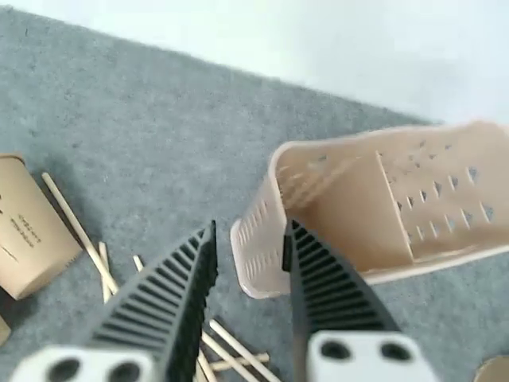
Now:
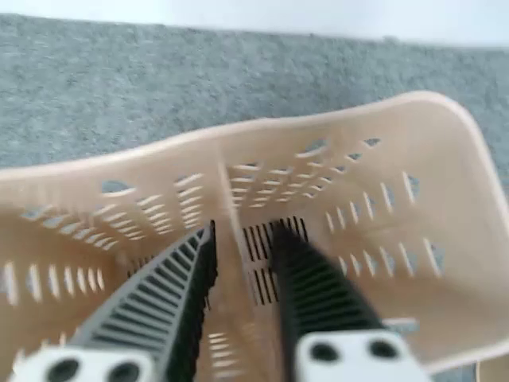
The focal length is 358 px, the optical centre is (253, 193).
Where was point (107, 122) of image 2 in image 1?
[232, 139]
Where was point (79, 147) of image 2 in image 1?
[211, 152]
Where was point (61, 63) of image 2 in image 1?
[207, 91]
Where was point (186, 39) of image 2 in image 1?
[295, 93]
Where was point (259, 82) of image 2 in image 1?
[342, 133]
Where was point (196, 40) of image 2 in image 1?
[302, 95]
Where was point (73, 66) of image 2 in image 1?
[215, 95]
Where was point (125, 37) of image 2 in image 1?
[253, 83]
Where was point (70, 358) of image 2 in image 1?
on the gripper
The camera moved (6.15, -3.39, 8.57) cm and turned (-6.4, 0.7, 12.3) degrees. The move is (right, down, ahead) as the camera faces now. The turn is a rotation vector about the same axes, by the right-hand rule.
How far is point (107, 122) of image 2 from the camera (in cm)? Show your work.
Same point in image 1: (232, 139)
Lens distortion: small
With the camera's turn undone = (232, 139) rotated by (6.4, -0.7, -12.3) degrees = (211, 104)
Shift in x = 211 - 107 = 104 px
Pixels from centre = 211 - 253 = -42 px
Depth = (focal length * move right - pixels from centre * move ahead) / shift = (358 * 6.15 - (-42) * 8.57) / 104 = (2201.7 - (-359.94)) / 104 = 2561.64 / 104 = 24.6 cm
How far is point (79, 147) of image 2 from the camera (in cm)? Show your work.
Same point in image 1: (211, 152)
Lens distortion: small
With the camera's turn undone = (211, 152) rotated by (6.4, -0.7, -12.3) degrees = (194, 122)
Shift in x = 194 - 79 = 115 px
Pixels from centre = 194 - 253 = -59 px
Depth = (focal length * move right - pixels from centre * move ahead) / shift = (358 * 6.15 - (-59) * 8.57) / 115 = (2201.7 - (-505.63)) / 115 = 2707.33 / 115 = 23.5 cm
